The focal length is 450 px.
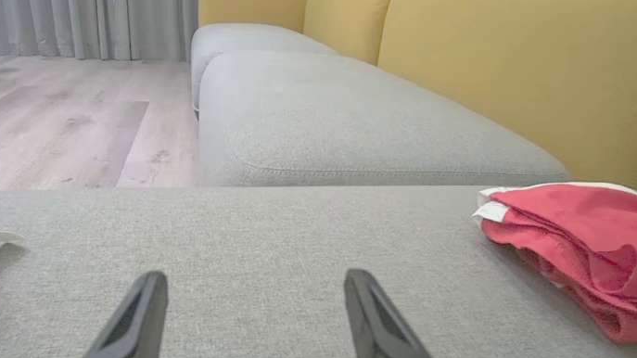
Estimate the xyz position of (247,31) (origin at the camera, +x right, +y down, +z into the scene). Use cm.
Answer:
(-32.4, -65.2, 211.4)

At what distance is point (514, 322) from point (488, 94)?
88.5 cm

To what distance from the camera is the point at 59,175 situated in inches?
52.36

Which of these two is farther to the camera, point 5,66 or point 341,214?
point 5,66

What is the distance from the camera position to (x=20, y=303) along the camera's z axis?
8.86 inches

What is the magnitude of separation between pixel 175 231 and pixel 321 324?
13.9 cm

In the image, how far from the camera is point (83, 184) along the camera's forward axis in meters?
1.30

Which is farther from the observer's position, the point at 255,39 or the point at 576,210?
the point at 255,39

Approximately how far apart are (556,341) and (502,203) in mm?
112

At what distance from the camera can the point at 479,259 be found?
0.33 metres

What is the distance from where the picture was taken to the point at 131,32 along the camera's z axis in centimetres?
341.3

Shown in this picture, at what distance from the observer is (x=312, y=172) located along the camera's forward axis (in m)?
0.63

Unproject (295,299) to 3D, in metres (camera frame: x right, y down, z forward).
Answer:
(-0.013, 0.070, 0.260)

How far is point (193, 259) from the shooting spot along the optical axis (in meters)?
0.29

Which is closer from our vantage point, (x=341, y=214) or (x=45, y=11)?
(x=341, y=214)

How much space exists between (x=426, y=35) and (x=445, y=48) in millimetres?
132

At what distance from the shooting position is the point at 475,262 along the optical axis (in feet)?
1.07
